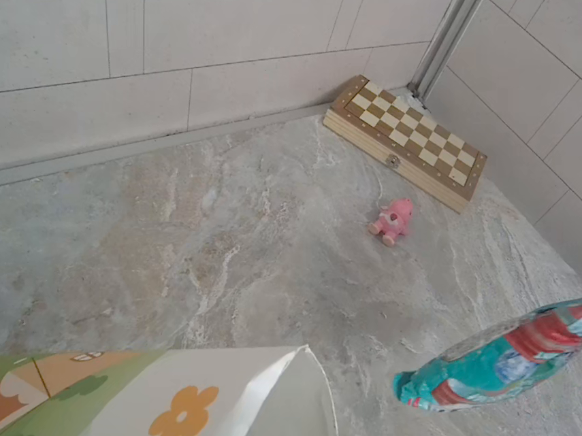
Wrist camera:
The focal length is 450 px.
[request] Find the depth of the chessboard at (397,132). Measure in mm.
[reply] 688mm
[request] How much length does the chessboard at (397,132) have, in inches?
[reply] 10in
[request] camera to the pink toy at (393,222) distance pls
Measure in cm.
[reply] 59cm
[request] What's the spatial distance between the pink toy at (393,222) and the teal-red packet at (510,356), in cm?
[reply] 32cm
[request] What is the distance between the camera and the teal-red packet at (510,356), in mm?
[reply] 287mm
